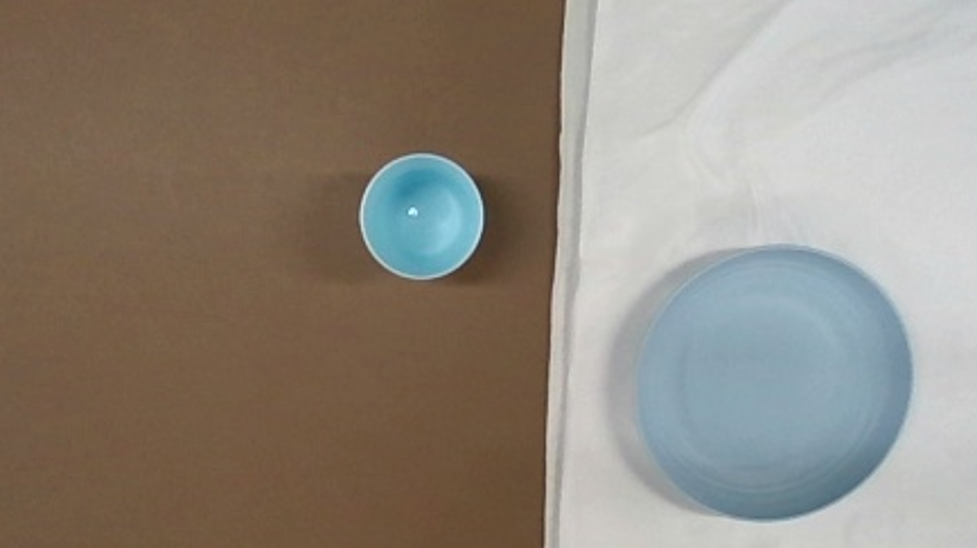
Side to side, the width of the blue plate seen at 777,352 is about 200 millimetres.
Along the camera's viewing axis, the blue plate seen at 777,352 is 629 millimetres out.
